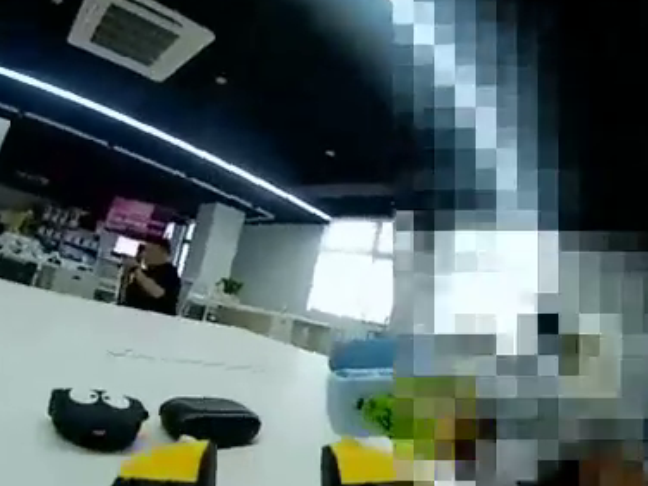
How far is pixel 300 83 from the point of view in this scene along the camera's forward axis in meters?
2.85

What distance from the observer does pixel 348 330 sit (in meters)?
5.58

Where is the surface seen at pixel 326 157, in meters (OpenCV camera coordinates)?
(0.047, -0.999, 4.194)

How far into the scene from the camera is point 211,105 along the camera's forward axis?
3.30 m

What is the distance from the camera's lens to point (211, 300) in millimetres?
4068

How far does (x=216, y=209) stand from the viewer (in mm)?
6738

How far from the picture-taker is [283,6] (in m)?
1.98

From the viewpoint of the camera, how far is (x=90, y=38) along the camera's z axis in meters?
1.98

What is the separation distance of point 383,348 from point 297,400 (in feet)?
1.10

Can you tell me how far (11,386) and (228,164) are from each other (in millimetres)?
4756

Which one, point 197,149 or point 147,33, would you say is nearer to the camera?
point 147,33

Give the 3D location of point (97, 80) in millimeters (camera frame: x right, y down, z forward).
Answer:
(-2150, -1690, 2824)

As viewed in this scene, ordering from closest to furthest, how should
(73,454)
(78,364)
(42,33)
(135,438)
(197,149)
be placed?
(73,454), (135,438), (78,364), (42,33), (197,149)

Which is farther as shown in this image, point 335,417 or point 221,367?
point 221,367

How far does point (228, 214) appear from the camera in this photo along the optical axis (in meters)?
6.97

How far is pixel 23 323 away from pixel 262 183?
15.875 ft

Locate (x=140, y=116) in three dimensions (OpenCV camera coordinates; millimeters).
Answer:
(-2018, -1492, 3569)

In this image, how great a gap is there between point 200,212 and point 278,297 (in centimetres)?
230.8

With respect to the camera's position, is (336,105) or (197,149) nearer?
(336,105)

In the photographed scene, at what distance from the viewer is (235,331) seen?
1213 millimetres

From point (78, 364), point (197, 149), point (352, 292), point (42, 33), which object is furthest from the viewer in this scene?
point (352, 292)

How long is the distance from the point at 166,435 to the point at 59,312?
0.53 metres

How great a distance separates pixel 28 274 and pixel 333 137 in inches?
133.99
